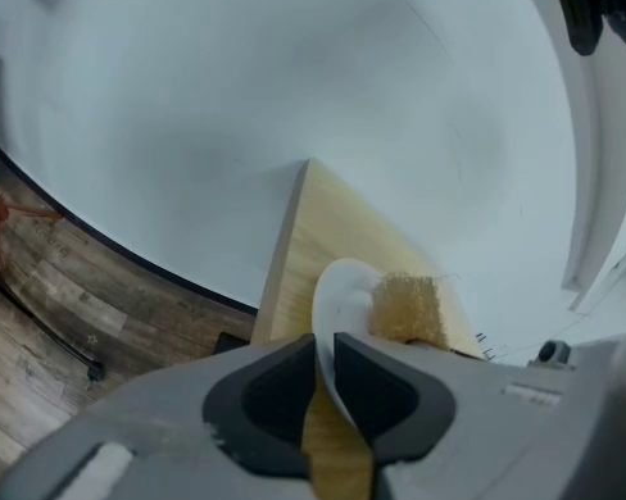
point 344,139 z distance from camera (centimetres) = 30.8
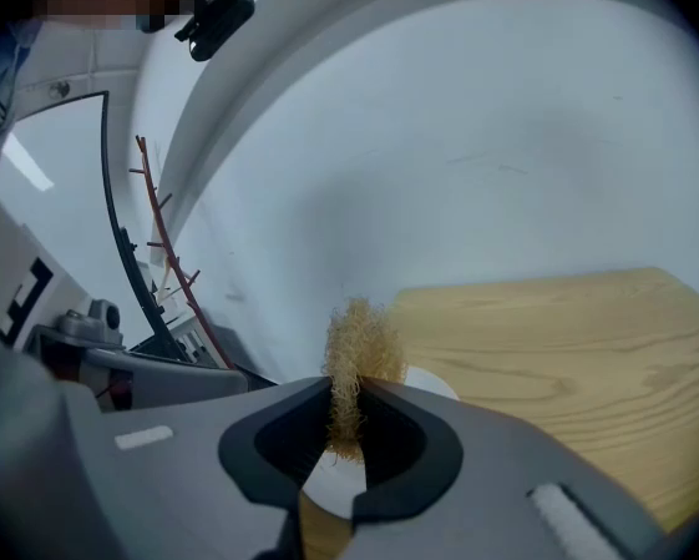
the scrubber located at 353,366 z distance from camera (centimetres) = 10.1
